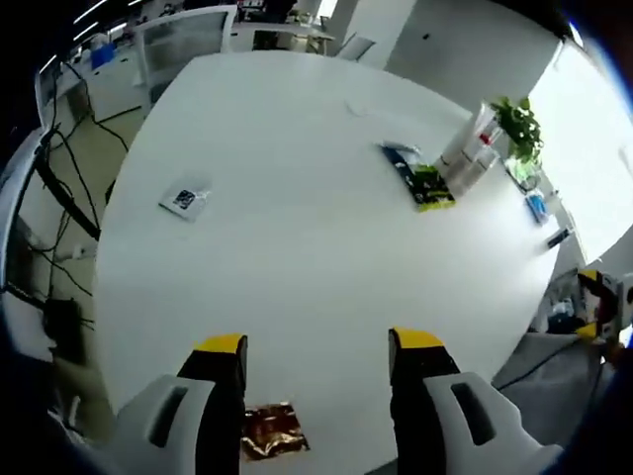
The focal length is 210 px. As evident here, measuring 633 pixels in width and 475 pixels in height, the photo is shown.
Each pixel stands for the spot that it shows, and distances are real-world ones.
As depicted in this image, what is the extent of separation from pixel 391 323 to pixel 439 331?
73 mm

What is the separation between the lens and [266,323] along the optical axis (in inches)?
6.75

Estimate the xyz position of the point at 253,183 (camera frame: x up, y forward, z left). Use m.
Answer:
(0.065, 0.240, 0.080)

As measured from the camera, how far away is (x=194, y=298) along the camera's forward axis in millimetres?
163

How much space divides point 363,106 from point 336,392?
0.54 m

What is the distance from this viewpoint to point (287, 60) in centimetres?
52.9

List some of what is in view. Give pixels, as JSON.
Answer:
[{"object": "green potted plant", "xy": [520, 129]}]

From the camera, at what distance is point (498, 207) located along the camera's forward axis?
1.319ft

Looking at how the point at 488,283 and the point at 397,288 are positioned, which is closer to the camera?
the point at 397,288

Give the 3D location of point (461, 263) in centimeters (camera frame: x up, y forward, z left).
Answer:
(-4.1, 26.4, -21.4)

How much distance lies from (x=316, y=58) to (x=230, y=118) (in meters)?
0.61

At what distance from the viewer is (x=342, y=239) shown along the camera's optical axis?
232 mm

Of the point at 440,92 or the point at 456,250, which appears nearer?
the point at 456,250

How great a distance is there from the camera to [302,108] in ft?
1.17

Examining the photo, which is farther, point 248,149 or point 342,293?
point 248,149

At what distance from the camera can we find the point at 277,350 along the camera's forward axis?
162 millimetres

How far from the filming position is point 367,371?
169 mm

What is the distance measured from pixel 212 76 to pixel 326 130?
0.39 meters
